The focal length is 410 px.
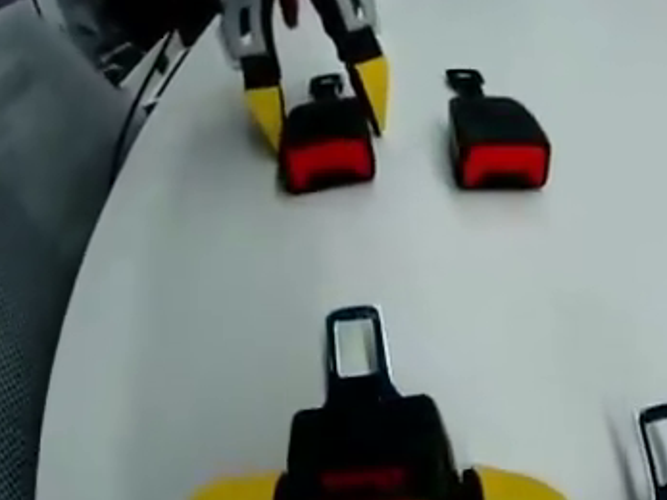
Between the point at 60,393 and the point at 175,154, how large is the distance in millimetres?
193

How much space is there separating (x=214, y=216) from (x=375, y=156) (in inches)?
3.98

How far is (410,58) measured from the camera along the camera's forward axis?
1.124 feet

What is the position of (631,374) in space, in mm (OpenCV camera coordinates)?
(116, 45, 122)

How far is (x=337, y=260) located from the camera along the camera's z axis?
0.19 metres

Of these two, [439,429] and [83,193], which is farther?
[83,193]

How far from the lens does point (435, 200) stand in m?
0.20

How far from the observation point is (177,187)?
260 millimetres

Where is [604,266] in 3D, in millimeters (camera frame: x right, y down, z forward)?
(125, 4, 158)

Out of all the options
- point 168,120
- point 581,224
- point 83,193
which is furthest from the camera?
point 168,120

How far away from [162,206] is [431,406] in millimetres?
208

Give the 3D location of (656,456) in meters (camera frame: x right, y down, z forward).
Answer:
(0.117, 0.072, 0.098)

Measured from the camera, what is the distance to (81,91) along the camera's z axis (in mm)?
305

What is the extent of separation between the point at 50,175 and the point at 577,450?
1.185ft

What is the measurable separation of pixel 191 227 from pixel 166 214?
1.16 inches

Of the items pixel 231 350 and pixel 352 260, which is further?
pixel 352 260

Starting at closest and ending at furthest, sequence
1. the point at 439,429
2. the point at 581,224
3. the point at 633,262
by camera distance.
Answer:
1. the point at 439,429
2. the point at 633,262
3. the point at 581,224

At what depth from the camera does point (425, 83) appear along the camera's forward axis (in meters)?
0.30

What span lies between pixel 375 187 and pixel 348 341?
0.311 feet

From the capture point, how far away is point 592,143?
22.2 centimetres

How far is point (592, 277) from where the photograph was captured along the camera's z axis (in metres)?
0.15

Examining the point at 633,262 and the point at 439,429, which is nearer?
the point at 439,429

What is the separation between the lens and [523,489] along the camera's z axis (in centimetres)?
7.8
